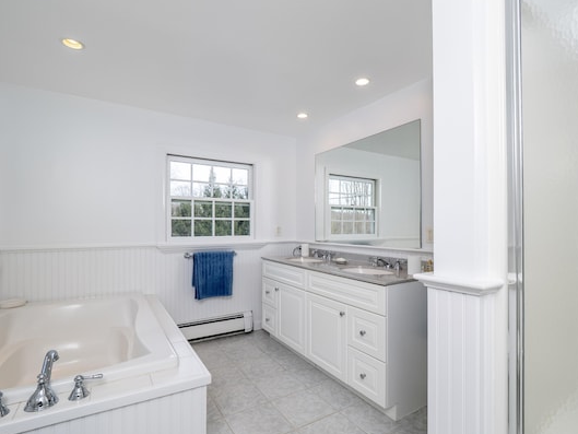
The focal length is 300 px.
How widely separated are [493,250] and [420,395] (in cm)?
152

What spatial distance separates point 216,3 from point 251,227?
2.32m

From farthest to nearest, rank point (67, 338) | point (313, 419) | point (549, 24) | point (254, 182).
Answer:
point (254, 182) → point (67, 338) → point (313, 419) → point (549, 24)

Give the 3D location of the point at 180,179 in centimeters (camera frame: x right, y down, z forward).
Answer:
(-112, -38, 316)

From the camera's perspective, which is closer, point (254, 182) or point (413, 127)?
point (413, 127)

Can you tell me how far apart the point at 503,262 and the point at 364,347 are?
4.18ft

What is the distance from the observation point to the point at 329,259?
3.05 metres

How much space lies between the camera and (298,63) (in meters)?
2.06

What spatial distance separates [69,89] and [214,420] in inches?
108

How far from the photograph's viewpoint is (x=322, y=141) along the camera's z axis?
3344 millimetres

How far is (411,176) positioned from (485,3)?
155 centimetres

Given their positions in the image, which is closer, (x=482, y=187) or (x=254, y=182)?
(x=482, y=187)

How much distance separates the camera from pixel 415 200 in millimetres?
2332

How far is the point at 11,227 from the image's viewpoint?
2428 millimetres

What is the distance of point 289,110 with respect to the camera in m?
2.90

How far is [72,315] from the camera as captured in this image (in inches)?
94.0

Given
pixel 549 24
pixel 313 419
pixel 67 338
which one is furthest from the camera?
pixel 67 338

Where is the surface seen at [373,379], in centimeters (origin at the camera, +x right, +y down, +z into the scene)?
(54, 104, 188)

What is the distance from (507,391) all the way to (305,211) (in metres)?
2.81

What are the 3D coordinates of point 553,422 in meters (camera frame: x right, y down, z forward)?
(0.77, 0.60, 0.84)

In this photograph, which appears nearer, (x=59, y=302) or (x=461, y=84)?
(x=461, y=84)

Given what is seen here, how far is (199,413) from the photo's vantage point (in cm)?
133

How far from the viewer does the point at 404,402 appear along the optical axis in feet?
6.14
